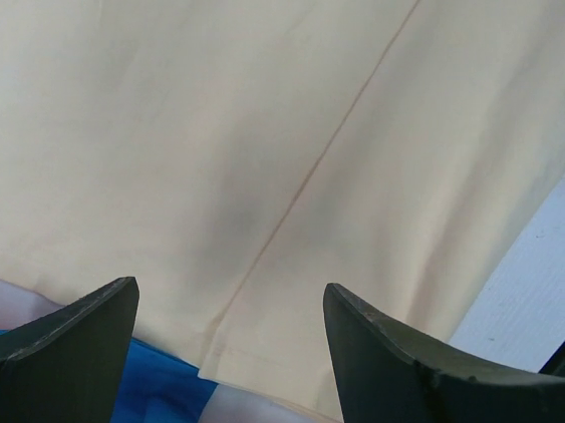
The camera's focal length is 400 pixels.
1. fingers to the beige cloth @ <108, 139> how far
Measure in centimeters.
14.7
